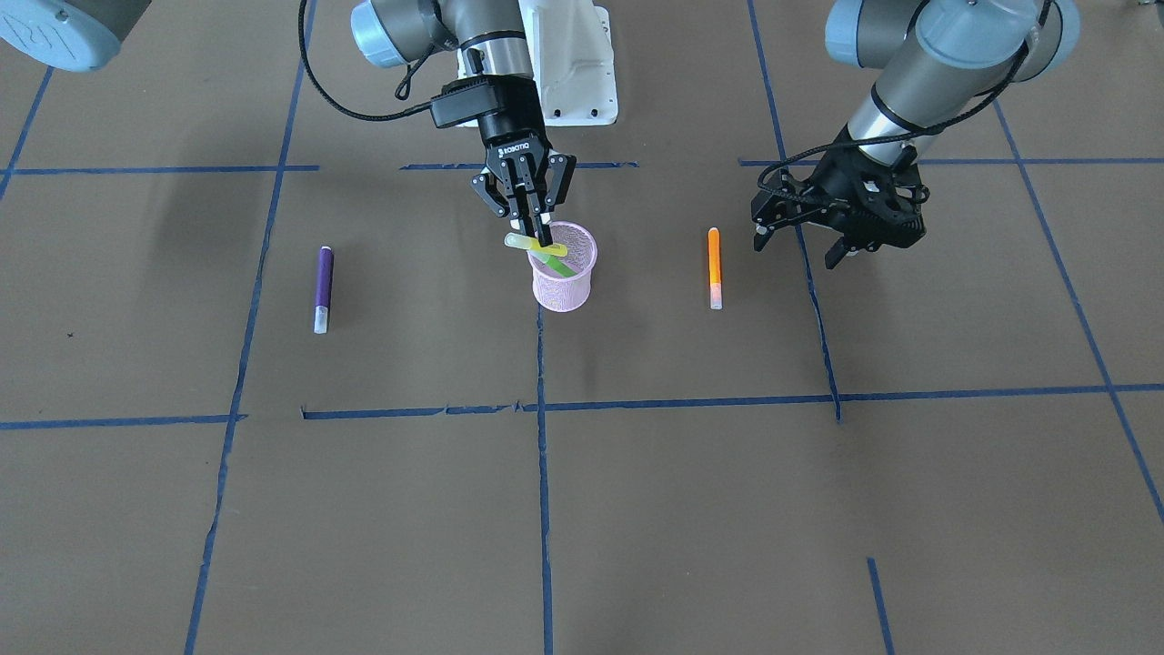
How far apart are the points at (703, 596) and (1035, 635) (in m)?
0.40
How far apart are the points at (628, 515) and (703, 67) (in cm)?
77.2
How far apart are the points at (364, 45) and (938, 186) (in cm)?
88.1
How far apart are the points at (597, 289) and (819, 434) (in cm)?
36.3
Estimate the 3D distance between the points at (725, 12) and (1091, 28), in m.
0.70
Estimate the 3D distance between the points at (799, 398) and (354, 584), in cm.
61.1
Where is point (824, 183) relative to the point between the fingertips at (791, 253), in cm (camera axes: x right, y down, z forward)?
-0.5, -5.6, -11.4
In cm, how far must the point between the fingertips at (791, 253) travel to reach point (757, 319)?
17.5
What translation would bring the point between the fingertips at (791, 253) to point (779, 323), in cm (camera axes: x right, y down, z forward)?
3.4, 8.1, 15.4
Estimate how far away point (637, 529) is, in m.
0.78
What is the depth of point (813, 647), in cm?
72.9
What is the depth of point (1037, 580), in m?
0.77
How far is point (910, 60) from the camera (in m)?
0.52
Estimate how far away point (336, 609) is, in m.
0.73
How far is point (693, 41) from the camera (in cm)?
112.5
